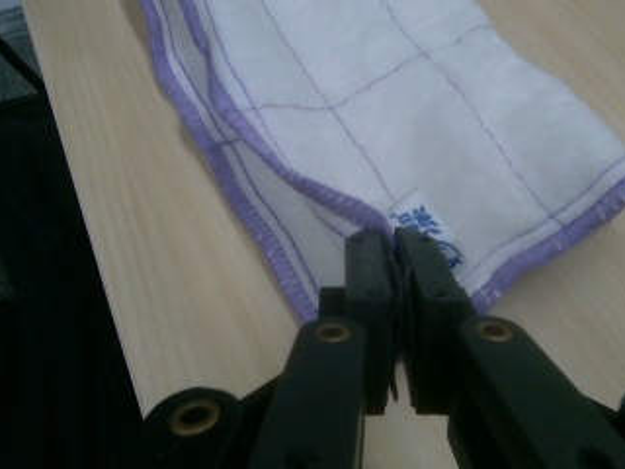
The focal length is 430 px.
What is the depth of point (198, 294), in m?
0.135
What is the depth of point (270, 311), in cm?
13.2
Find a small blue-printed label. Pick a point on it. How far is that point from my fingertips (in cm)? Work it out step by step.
Where the fingertips would meet: at (380, 259), depth ≈ 11.2 cm
Small blue-printed label: at (415, 215), depth ≈ 13.0 cm
Ahead = object depth − fingertip depth = 13.0 − 11.2 = 1.8 cm
Right of the fingertips ≈ 1.2 cm
Down from the fingertips ≈ -1.2 cm
Straight-line distance = √(ahead² + right² + down²) = √(1.8² + 1.2² + (-1.2)²) = 2.5 cm
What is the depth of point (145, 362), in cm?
12.5
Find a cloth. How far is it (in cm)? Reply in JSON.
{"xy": [374, 120], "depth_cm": 15.6}
